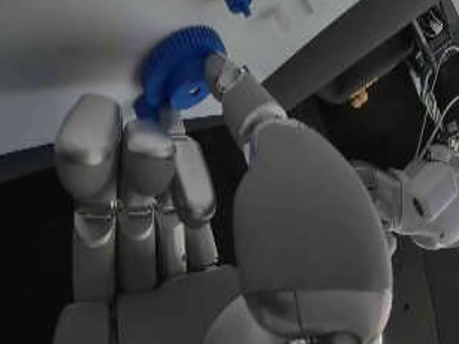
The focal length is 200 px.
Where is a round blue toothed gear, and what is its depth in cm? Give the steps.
Position in the image: (172, 74)
Edges: (181, 29), (185, 109)
Size in pixels = sqrt((185 - 181)**2 + (109 - 29)**2) = 80 px
Physical size ~ 4.6 cm
Depth = focal length * physical size / size in pixels = 200 * 4.6 / 80 = 11.5 cm
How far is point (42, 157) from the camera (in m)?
0.14
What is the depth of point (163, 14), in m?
0.09
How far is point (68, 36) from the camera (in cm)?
6.8
